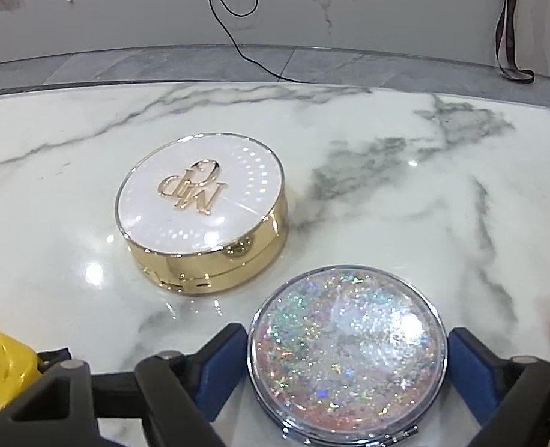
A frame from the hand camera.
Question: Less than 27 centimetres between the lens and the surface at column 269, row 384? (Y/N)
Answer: Y

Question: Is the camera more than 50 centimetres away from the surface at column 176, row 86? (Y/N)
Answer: N

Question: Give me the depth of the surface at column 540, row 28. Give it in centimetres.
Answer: 92.1 centimetres

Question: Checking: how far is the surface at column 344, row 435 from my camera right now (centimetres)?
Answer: 11.3 centimetres

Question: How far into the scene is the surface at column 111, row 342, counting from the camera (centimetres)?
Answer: 17.3 centimetres

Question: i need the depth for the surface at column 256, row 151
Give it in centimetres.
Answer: 19.7 centimetres

